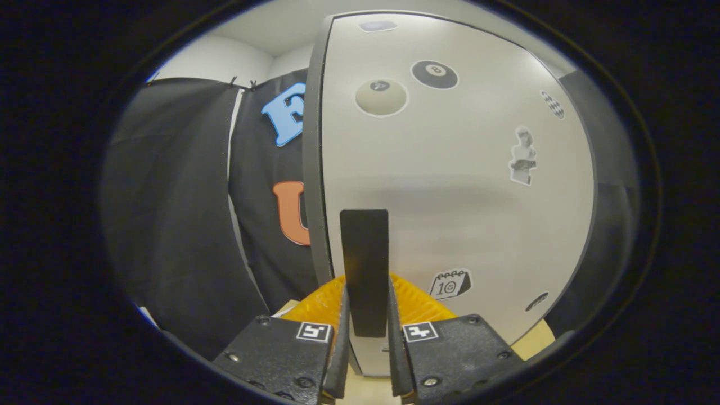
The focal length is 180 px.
How far from point x=510, y=196 is the shoe cabinet door at pixel x=450, y=185?
Options: 27.4 centimeters | 14.0 centimeters | 7.2 centimeters | 53.7 centimeters
Answer: 7.2 centimeters
From the camera's point of view, is point x=265, y=163 or the shoe cabinet door at pixel x=450, y=185 farther away?
Options: point x=265, y=163 | the shoe cabinet door at pixel x=450, y=185
Answer: point x=265, y=163
Find the real distance, not the image one, between point x=257, y=301 and point x=378, y=146.
Options: 109.5 centimeters | 238.6 centimeters | 50.3 centimeters
Answer: 109.5 centimeters
Estimate the camera's range to point x=510, y=196.
Options: 13.2 centimeters | 26.9 centimeters | 3.2 centimeters | 6.5 centimeters
Answer: 13.2 centimeters
Depth estimate for point x=314, y=288, please.
Options: 108.8 centimeters | 69.1 centimeters
Answer: 69.1 centimeters
If I'm looking through this camera, how far away is point x=246, y=215?
Options: 36.4 centimeters | 18.3 centimeters | 72.4 centimeters
Answer: 72.4 centimeters
